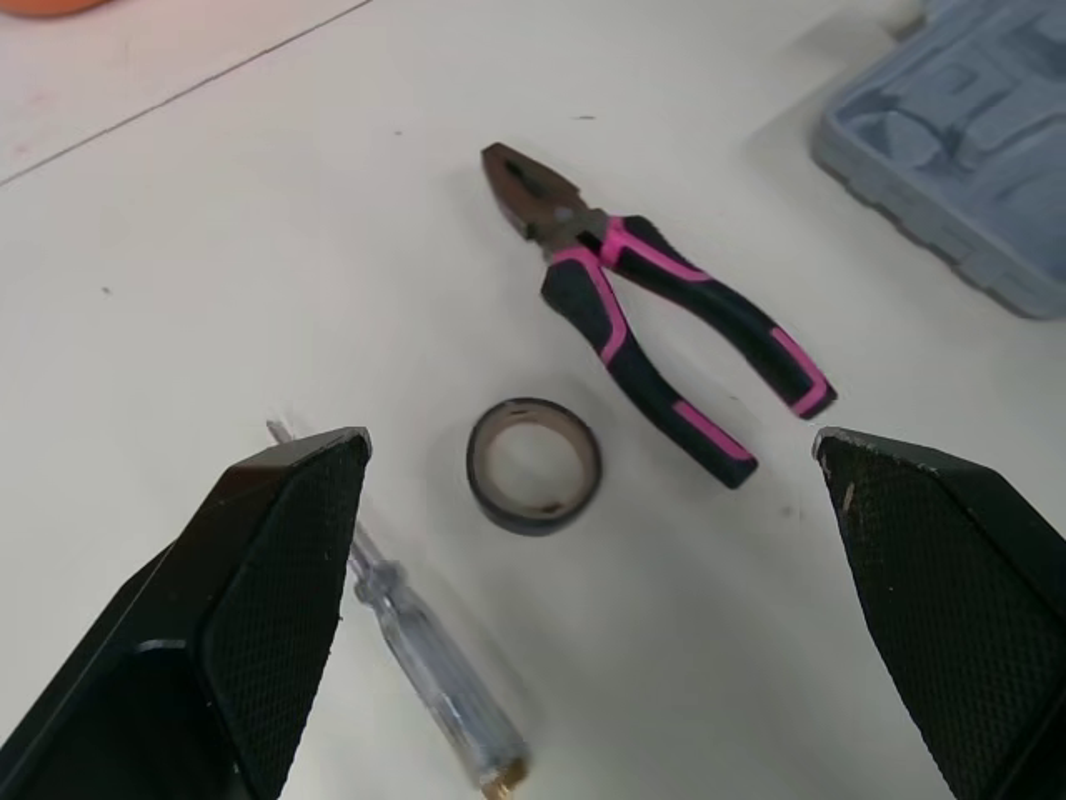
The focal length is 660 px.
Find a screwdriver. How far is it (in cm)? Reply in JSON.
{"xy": [490, 749], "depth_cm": 17.1}
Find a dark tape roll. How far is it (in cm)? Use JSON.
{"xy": [527, 520], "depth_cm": 19.9}
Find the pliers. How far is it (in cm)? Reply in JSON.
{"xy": [583, 240], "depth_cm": 23.2}
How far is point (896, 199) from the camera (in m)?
0.24
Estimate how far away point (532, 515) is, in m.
0.20
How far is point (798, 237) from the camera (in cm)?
25.0
